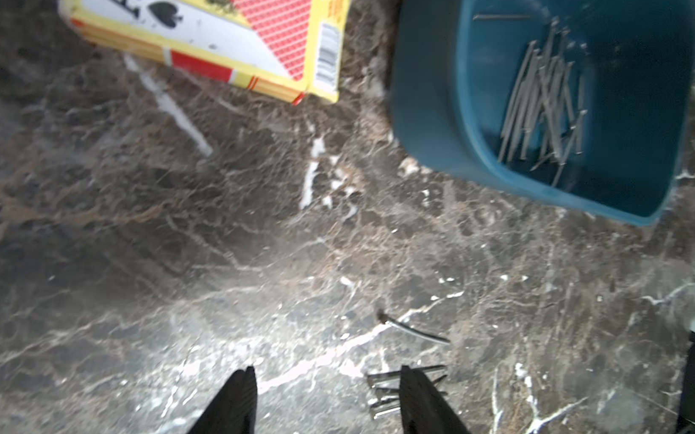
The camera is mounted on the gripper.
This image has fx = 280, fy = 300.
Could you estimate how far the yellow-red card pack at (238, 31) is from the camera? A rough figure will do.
5 inches.

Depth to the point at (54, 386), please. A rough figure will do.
4 inches.

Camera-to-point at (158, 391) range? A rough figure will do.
5 inches.

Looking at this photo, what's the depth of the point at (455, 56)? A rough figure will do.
5 inches.

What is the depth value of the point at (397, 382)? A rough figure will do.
8 inches.

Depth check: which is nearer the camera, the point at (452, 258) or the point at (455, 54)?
The point at (455, 54).

